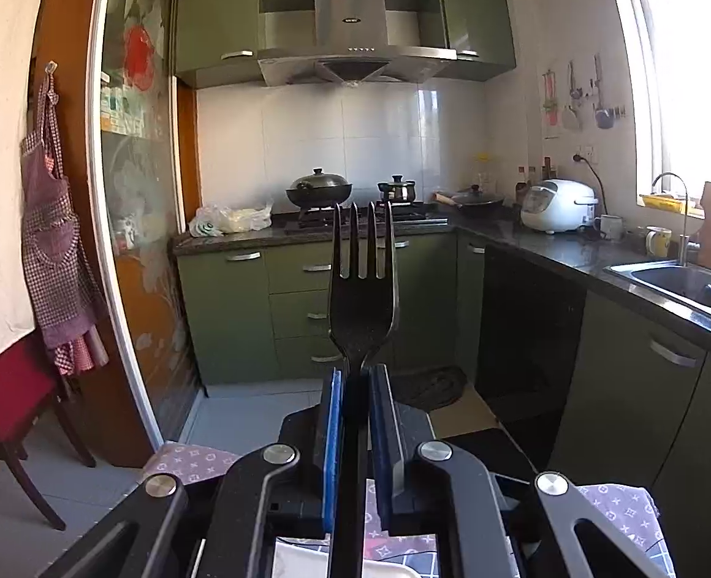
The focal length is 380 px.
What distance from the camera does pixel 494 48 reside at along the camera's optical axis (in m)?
1.61

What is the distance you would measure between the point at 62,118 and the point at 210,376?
1.37 metres

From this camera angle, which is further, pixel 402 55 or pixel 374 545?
pixel 402 55

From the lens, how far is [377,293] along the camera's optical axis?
0.14 metres

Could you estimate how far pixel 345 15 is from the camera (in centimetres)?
155.4

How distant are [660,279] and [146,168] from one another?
1826 millimetres

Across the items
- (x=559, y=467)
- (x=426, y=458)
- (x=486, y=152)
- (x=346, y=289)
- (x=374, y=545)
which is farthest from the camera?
(x=486, y=152)

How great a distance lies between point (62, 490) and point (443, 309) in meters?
1.94

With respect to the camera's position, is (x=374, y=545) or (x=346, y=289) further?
(x=374, y=545)

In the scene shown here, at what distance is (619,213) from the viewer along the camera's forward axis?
1.26 m

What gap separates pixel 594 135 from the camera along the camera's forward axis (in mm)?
1318

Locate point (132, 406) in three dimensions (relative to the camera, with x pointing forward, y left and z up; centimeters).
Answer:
(112.9, 79.1, -41.9)

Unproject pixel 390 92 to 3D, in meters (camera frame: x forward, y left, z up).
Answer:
(1.992, -0.206, 1.145)

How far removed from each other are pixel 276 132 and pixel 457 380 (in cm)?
166.0

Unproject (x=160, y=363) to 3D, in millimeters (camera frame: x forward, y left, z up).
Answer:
(1331, 770, -296)

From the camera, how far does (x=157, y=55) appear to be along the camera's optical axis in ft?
4.27

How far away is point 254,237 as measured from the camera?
1613 millimetres

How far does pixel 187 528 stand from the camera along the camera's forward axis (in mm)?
63

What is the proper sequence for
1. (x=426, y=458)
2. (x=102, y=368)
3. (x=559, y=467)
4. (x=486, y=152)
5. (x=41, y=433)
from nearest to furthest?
(x=426, y=458) → (x=559, y=467) → (x=102, y=368) → (x=41, y=433) → (x=486, y=152)

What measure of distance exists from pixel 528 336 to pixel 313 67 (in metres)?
1.56

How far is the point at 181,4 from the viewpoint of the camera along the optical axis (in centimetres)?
133.2

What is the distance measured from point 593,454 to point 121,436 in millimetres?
1604

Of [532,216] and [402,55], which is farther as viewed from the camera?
[402,55]
